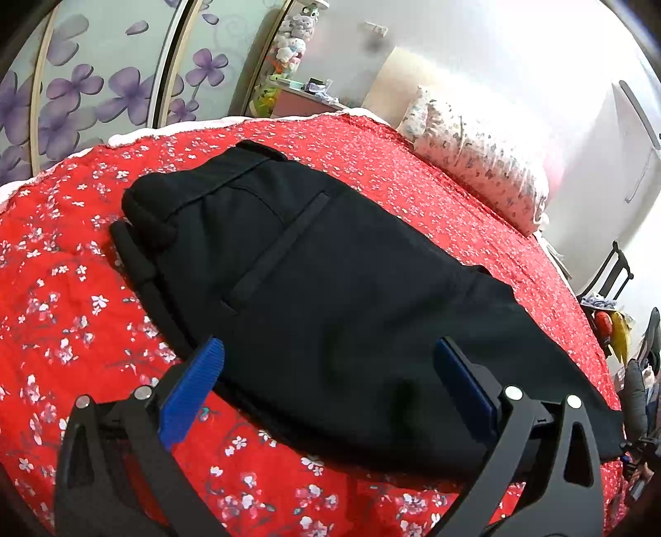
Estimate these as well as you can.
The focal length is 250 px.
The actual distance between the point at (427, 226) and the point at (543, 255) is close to one hundred five centimetres.
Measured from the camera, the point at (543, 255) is ninety-four centimetres away.
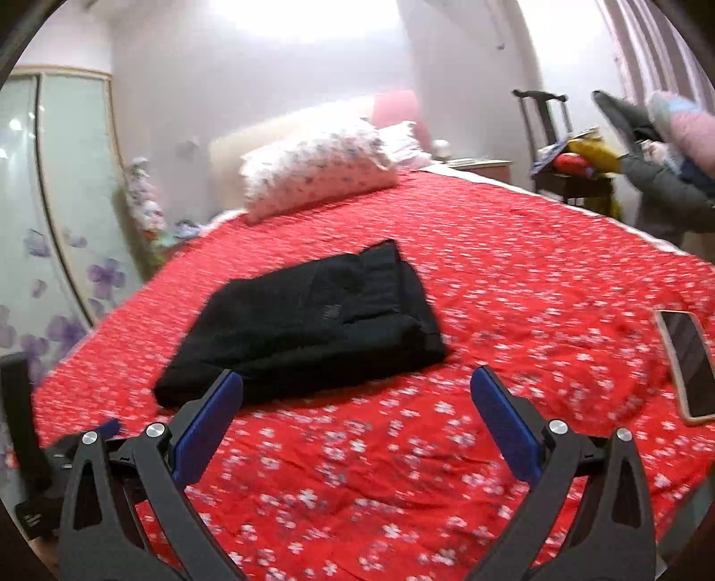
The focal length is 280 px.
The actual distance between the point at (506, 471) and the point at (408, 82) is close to two hundred seventeen centimetres.
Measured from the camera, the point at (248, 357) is twenty-five centimetres away.
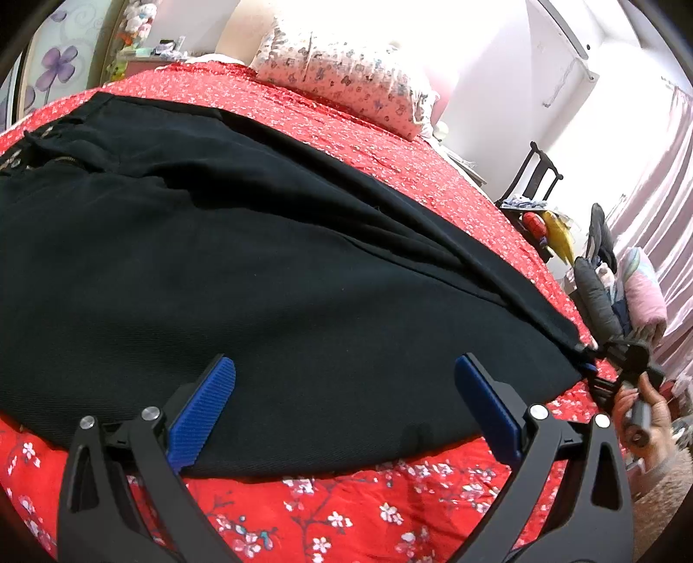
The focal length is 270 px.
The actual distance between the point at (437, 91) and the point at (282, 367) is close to one hundred ninety-five centimetres.
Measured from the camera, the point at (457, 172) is one hundred nine centimetres away.
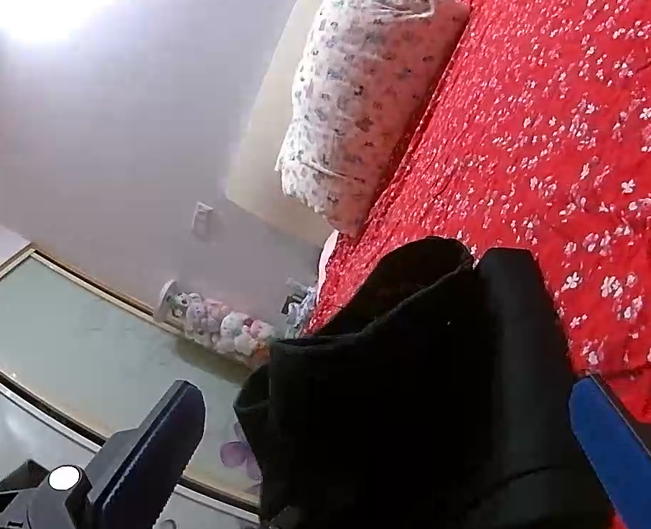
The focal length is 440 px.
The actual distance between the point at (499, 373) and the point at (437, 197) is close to forty-five centimetres.
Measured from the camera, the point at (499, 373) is seventeen centimetres away.
